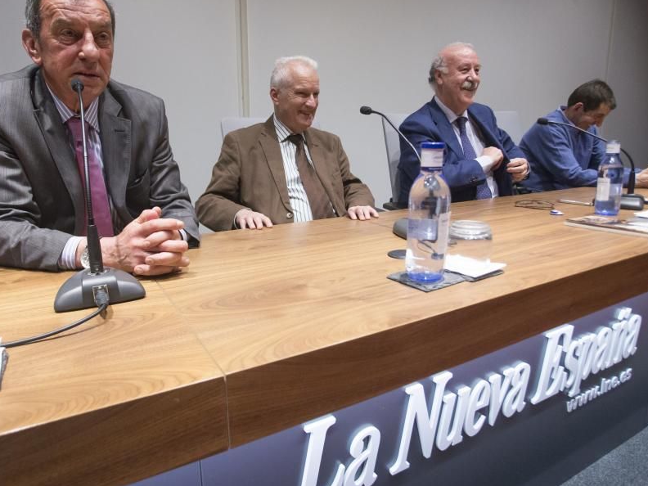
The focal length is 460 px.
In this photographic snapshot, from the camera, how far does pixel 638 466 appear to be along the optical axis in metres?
1.30

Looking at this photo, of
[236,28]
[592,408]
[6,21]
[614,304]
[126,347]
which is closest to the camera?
[126,347]

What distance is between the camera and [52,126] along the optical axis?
1.08 meters

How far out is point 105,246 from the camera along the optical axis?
0.88 m

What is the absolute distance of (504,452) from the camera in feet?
3.35

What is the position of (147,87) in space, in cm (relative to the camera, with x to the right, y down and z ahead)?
(-93, -82, 239)

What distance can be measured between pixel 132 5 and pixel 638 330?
253 centimetres

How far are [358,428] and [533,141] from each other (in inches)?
92.9

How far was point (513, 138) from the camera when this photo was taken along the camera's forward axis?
2762 millimetres

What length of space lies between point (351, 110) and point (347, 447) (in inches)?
103

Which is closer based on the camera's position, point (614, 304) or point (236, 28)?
point (614, 304)

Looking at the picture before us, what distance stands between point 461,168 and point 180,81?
157 centimetres

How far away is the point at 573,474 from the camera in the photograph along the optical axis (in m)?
1.26

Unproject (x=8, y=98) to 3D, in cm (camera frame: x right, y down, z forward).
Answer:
(-72, -33, 104)

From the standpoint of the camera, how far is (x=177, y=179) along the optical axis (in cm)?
134

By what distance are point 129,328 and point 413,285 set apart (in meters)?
0.48

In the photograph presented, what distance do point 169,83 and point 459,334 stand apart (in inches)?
87.9

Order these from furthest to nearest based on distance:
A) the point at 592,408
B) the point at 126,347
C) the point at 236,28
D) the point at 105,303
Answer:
the point at 236,28, the point at 592,408, the point at 105,303, the point at 126,347

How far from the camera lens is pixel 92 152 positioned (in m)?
1.19

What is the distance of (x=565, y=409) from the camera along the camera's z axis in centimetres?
115

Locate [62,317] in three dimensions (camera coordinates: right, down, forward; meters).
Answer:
(-0.39, 0.11, 0.69)

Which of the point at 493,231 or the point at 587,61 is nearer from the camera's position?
the point at 493,231

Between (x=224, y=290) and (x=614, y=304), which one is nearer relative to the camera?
(x=224, y=290)
